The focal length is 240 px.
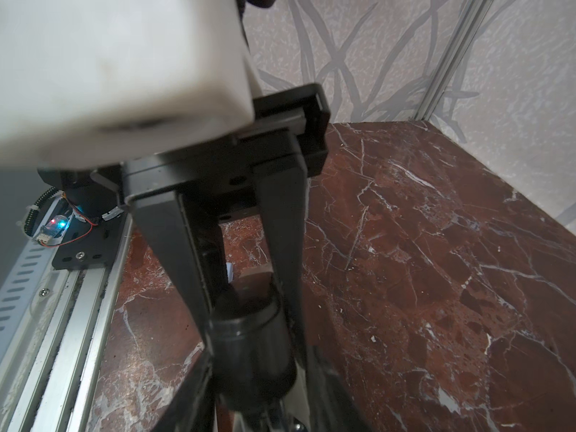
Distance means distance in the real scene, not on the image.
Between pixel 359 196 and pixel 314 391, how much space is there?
1.329ft

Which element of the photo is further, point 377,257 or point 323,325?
point 377,257

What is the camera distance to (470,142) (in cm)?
64.9

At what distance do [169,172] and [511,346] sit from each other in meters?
0.40

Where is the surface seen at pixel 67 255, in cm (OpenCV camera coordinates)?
(-28.4, 4.8, 28.1)

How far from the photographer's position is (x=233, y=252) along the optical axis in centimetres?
33.5

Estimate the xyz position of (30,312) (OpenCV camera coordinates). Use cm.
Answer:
(-28.8, 10.1, 23.7)

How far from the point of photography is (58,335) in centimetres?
23.0

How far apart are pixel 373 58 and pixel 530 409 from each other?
2.128 feet

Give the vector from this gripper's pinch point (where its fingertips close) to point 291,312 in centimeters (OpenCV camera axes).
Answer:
(1.3, -1.6, 0.3)

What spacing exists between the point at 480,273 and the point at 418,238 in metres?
0.08

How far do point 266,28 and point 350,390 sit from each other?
2.021 feet

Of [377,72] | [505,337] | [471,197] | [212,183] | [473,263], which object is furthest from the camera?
[377,72]

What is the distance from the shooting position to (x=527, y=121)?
548mm

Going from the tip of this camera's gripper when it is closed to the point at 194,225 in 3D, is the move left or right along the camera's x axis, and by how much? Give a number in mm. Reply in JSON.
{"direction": "left", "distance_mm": 26}

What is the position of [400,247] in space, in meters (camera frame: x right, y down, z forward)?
(0.166, 0.045, 0.388)

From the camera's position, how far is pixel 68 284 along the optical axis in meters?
0.27

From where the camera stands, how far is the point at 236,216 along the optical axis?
0.14 m

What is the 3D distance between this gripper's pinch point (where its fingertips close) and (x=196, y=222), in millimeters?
56

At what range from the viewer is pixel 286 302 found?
96mm

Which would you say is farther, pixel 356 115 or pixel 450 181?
pixel 356 115

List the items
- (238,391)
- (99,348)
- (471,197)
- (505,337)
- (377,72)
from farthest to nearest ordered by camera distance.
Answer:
(377,72), (471,197), (505,337), (99,348), (238,391)

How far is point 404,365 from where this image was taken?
274mm

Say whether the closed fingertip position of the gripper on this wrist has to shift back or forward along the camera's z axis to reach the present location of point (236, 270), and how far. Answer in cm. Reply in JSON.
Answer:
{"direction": "forward", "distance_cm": 22.5}

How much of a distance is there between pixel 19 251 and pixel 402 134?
2.523 feet

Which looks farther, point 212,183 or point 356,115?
point 356,115

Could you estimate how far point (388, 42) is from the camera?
0.61 metres
